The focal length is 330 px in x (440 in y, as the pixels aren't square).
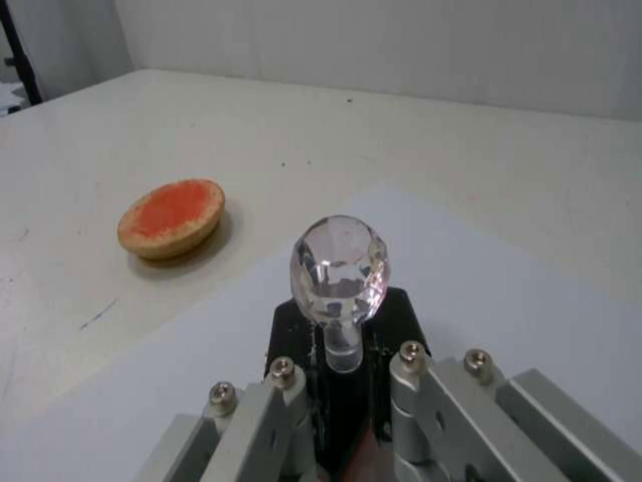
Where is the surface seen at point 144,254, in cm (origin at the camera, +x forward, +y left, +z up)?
(19.6, 10.8, -0.5)

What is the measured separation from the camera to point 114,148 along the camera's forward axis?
0.34 metres

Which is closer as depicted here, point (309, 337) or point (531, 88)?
point (309, 337)

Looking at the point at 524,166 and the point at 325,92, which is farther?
the point at 325,92

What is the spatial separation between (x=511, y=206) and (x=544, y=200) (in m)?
0.02

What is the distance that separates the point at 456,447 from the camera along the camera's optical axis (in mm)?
69

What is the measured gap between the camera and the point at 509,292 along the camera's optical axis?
0.560 ft

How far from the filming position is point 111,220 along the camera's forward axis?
0.25 meters

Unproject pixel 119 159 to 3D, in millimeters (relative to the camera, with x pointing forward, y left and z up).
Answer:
(324, 204, 63)

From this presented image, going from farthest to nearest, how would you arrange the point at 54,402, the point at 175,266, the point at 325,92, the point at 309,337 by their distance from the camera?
the point at 325,92, the point at 175,266, the point at 54,402, the point at 309,337

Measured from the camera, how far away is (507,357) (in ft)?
0.48

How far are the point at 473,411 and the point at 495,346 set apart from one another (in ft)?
0.32

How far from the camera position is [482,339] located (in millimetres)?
153

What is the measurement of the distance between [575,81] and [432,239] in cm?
20.1

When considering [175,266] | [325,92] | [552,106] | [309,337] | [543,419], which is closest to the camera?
[543,419]

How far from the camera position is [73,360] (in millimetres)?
162

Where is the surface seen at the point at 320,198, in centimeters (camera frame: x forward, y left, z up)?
(24.7, 0.1, 2.5)

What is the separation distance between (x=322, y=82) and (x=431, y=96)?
0.14 metres

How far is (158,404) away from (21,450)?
5.3 centimetres

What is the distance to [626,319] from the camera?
153 mm

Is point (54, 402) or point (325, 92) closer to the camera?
point (54, 402)

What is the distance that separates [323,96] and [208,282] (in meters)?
0.27

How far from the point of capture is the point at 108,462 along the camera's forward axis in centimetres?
12.7
